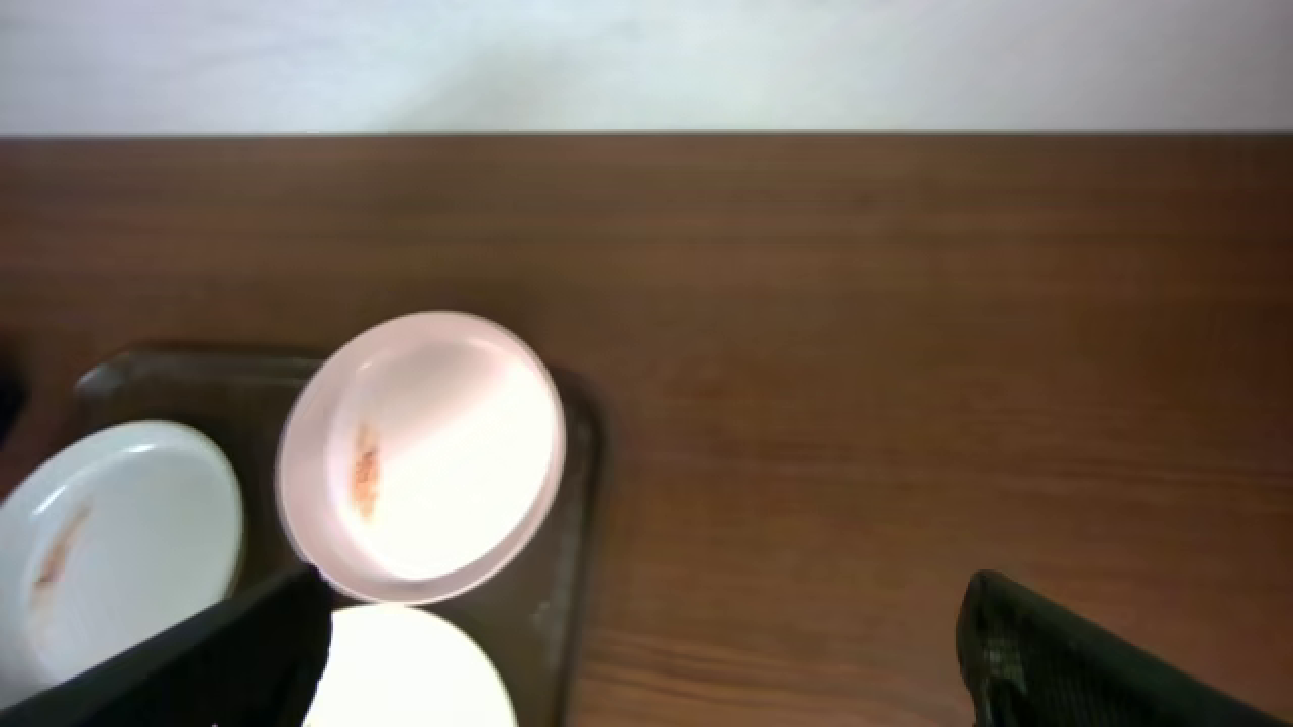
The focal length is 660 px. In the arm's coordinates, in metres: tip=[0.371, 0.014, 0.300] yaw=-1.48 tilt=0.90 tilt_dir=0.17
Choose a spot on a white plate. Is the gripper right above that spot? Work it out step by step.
White plate: pixel (429, 404)
Where the gripper would land: (696, 668)
Offset right in the picture ≈ -0.178 m
Offset up in the picture ≈ 0.164 m
Picture right, in the arm's axes = (cos(yaw), sin(yaw)) = (cos(-1.48), sin(-1.48)) = (0.091, -0.996)
Picture up, in the arm's axes = (-sin(yaw), cos(yaw)) = (0.996, 0.091)
Move = offset right × picture right + offset up × picture up = -0.178 × (0.091, -0.996) + 0.164 × (0.996, 0.091) = (0.147, 0.192) m
Target = tip + move = (0.371, 0.014) + (0.147, 0.192) = (0.518, 0.206) m
Length of the move = √(0.147² + 0.192²) = 0.242 m
Lined up (within 0.02 m)? 0.242 ≥ 0.02, so no
